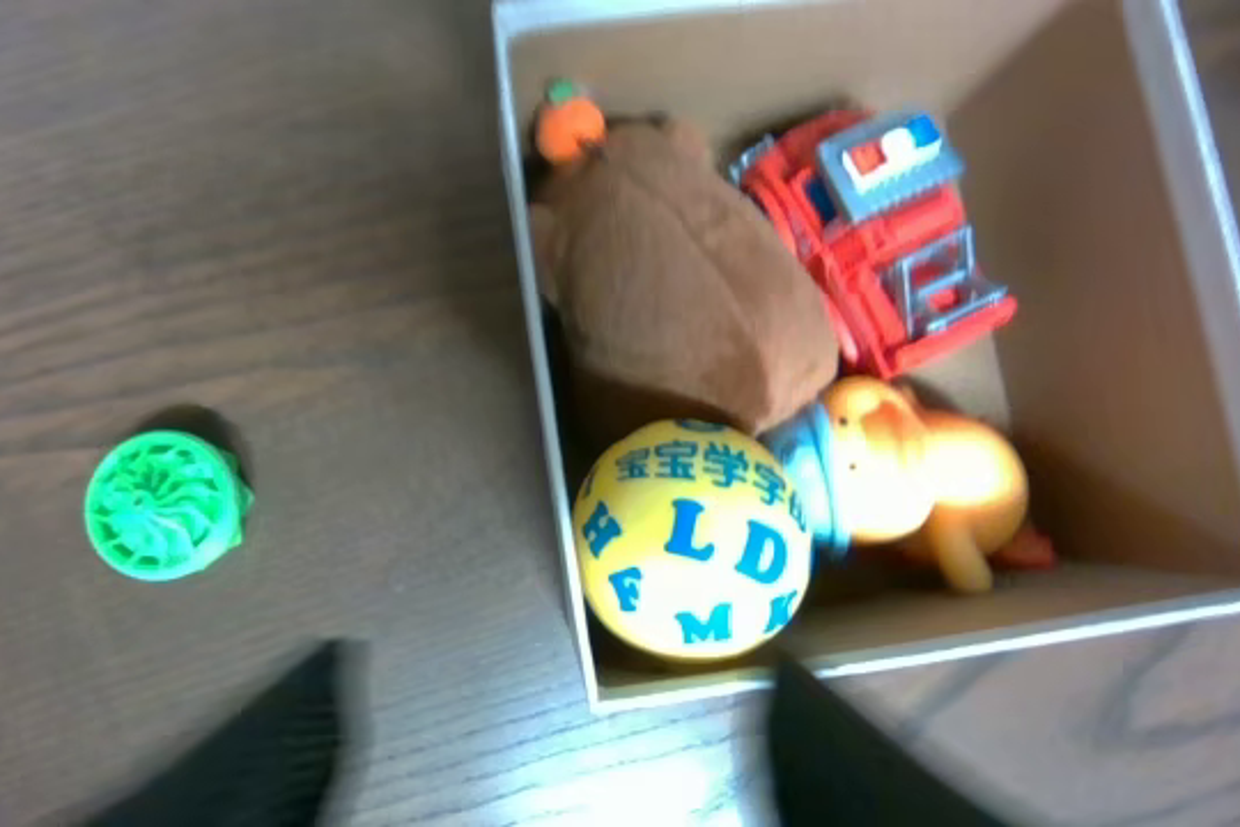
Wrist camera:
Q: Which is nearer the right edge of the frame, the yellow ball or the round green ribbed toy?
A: the yellow ball
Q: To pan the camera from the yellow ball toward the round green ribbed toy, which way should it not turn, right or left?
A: right
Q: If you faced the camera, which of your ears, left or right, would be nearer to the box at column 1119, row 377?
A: left
